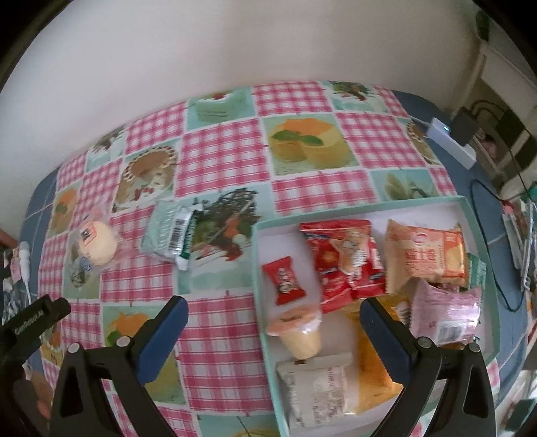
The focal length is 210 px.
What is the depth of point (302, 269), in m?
0.197
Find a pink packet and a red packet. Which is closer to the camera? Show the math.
Pink packet: at (429, 320), depth ≈ 11.5 cm
Red packet: at (280, 272), depth ≈ 18.6 cm
Comparison: 11.5 < 18.6
Answer: pink packet
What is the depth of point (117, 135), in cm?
28.5
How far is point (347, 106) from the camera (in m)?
0.288
